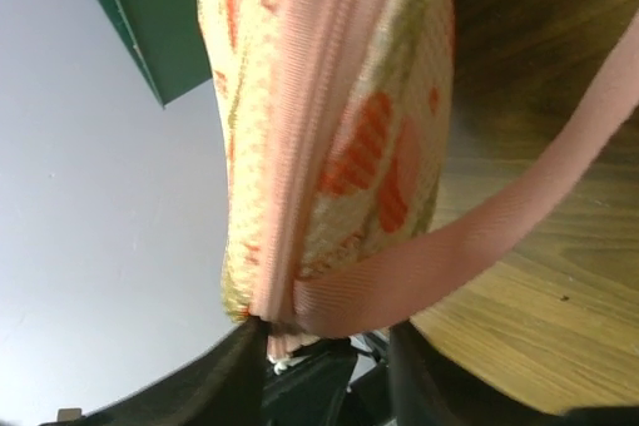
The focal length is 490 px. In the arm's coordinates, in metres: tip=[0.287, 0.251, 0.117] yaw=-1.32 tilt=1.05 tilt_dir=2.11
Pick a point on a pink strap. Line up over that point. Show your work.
Pink strap: pixel (336, 305)
Going straight down, the gripper lands at: (326, 323)
Offset right in the picture ≈ 0.002 m
Offset up in the picture ≈ 0.016 m
Picture right, in the arm's axes = (cos(yaw), sin(yaw)) = (cos(-1.32), sin(-1.32)) = (0.248, -0.969)
Picture up, in the arm's axes = (-sin(yaw), cos(yaw)) = (0.969, 0.248)
Move = offset right × picture right + offset up × picture up = 0.002 × (0.248, -0.969) + 0.016 × (0.969, 0.248) = (0.016, 0.002) m
New position = tip + move = (0.287, 0.251) + (0.016, 0.002) = (0.303, 0.253) m
Distance to move = √(0.016² + 0.002²) = 0.016 m
Lined up before moving (within 0.02 m)? 0.016 < 0.02, so yes
